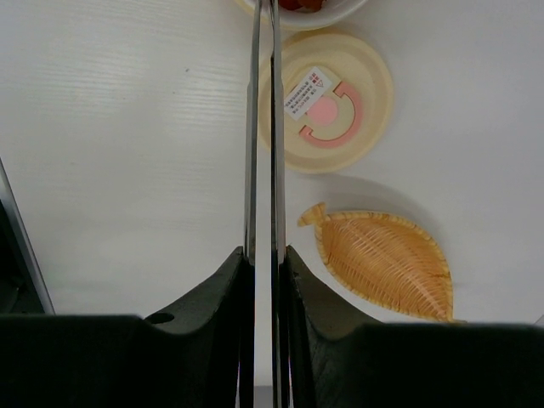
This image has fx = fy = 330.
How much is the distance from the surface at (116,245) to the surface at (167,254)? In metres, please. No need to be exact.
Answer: approx. 0.05 metres
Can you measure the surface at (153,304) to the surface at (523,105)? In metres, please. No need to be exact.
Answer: approx. 0.45 metres
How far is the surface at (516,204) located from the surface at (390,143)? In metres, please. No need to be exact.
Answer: approx. 0.19 metres
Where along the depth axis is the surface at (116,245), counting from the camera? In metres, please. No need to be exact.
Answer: approx. 0.35 metres
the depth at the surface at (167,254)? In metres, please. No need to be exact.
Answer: approx. 0.37 metres
